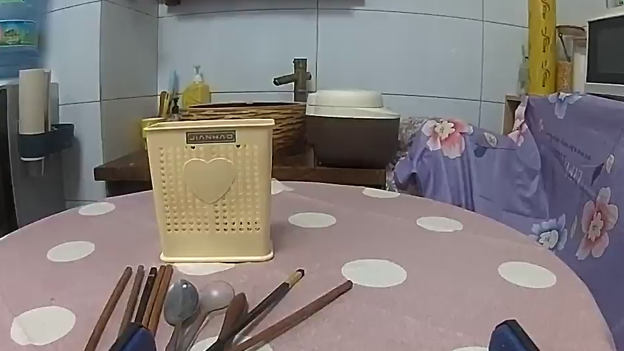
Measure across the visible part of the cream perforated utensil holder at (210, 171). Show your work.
Physical span ≈ 13.0 cm
Edges: (153, 191), (270, 190)
Apparent span = √((270 - 153)² + (191 - 190)²) = 117 px
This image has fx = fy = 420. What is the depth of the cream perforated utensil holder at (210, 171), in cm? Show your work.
Distance from the camera = focal length · physical span / apparent span = 420 · 13.0 / 117 = 46.7 cm
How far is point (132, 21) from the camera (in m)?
1.16
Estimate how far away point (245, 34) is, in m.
1.36
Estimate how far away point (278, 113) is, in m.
1.05
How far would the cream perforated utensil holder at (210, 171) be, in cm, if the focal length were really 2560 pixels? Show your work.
Distance from the camera = focal length · physical span / apparent span = 2560 · 13.0 / 117 = 284.4 cm
